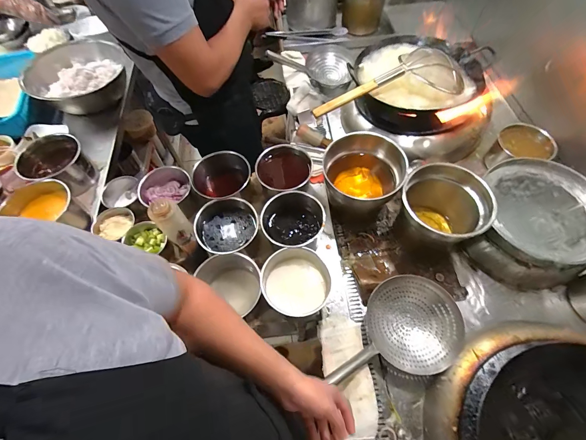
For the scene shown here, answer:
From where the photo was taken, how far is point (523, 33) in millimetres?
1288

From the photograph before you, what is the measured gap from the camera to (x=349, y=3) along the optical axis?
1.232 m

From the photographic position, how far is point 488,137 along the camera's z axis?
101.1 centimetres

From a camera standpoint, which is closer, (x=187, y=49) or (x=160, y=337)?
(x=160, y=337)

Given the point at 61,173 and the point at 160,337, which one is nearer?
the point at 160,337

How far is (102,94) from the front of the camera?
1036mm

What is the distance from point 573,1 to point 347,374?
1695mm

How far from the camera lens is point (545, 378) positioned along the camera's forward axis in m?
0.559

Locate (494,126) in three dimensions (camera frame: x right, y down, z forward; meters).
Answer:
(0.701, -0.327, 1.000)

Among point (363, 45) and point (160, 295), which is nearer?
point (160, 295)

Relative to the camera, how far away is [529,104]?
1.154 m

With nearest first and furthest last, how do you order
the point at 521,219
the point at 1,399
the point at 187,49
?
the point at 1,399 → the point at 187,49 → the point at 521,219

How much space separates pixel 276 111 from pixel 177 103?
725 millimetres

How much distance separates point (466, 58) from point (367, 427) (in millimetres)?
1165

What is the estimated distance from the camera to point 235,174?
938mm

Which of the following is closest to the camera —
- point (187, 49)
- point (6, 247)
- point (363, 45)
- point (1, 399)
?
point (1, 399)

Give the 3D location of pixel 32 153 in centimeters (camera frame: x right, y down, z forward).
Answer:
(-72.7, -18.6, 80.1)

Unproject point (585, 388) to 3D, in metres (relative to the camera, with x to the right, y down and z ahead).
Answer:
(0.553, 0.317, 0.542)

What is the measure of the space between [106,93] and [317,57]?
2.758 feet

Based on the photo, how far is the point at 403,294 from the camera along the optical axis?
785 mm

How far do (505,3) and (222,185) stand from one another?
145.8 centimetres

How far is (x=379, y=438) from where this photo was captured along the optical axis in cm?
66.7

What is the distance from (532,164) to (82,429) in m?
1.084
